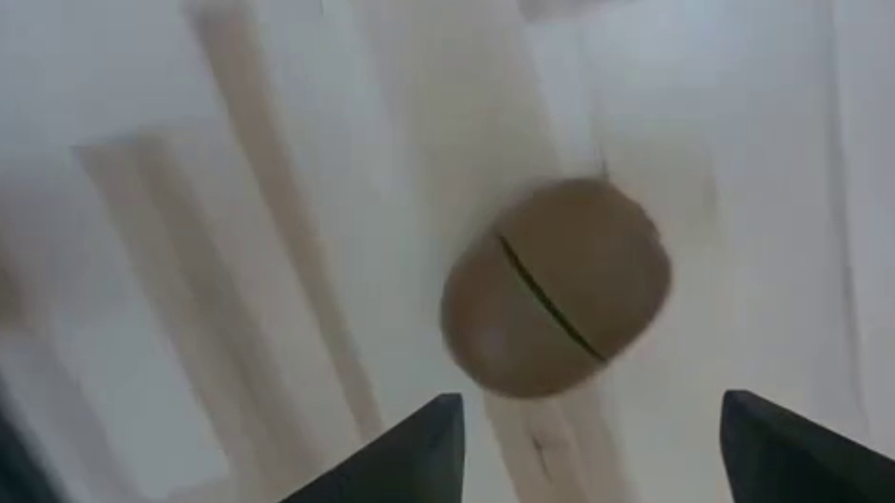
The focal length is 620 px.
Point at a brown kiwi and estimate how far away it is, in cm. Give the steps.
Pixel: (556, 286)
Edges: (468, 375), (638, 206)
Size in the image = √((638 − 468)² + (375 − 206)²) = 240 px
True size ≈ 6.4 cm
Distance from the camera = focal length × true size / size in the image = 620 × 6.4 / 240 = 16.5 cm
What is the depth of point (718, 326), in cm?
21.2
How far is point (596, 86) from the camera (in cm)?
18.3
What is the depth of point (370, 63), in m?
0.173
